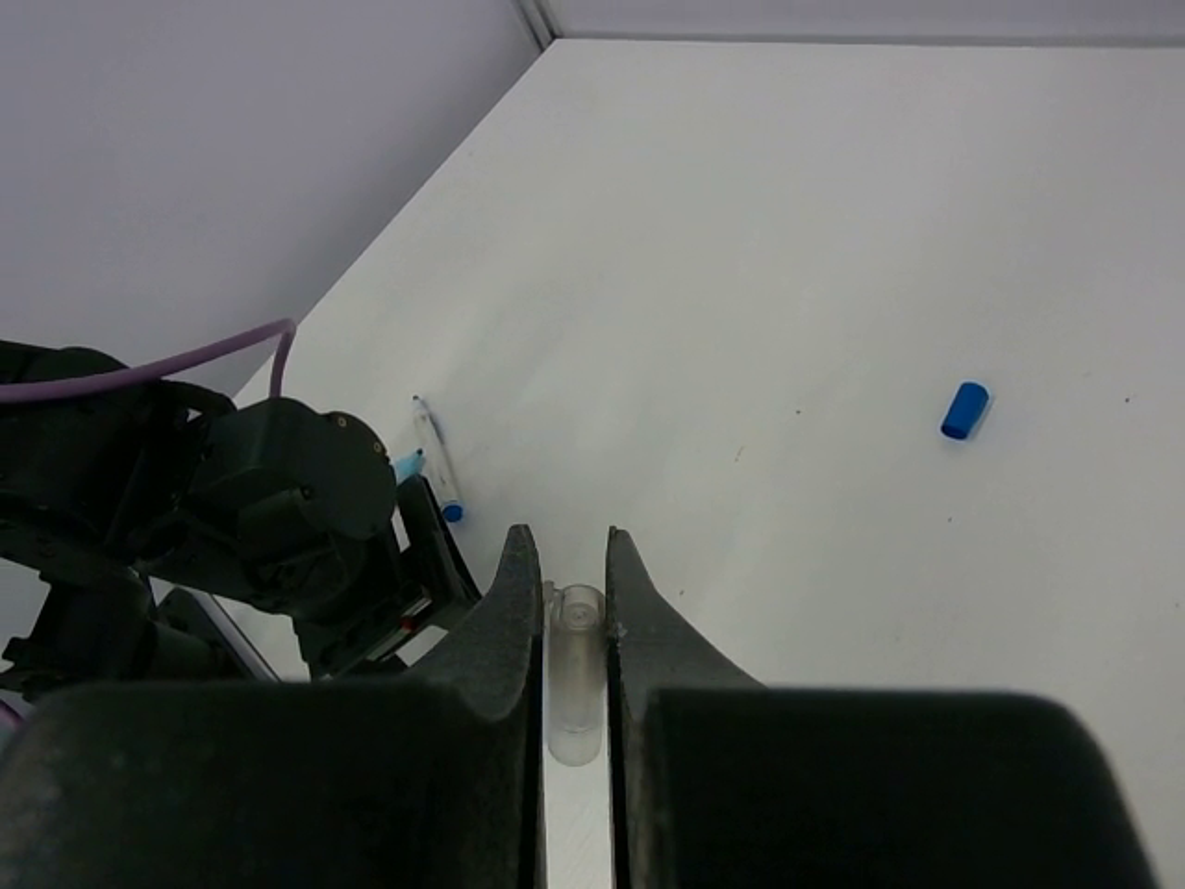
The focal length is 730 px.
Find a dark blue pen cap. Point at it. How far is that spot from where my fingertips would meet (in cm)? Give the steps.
Where the fingertips would meet: pixel (579, 548), depth ≈ 14.9 cm
Dark blue pen cap: pixel (969, 402), depth ≈ 40.4 cm
Forward = object depth - fingertip depth = 40.4 - 14.9 = 25.5 cm
Right of the fingertips ≈ 21.5 cm
Down from the fingertips ≈ -4.5 cm
Straight-line distance = √(forward² + right² + down²) = √(25.5² + 21.5² + (-4.5)²) = 33.7 cm
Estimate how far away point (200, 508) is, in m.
0.288
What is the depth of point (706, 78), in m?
0.706
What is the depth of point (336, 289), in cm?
77.9
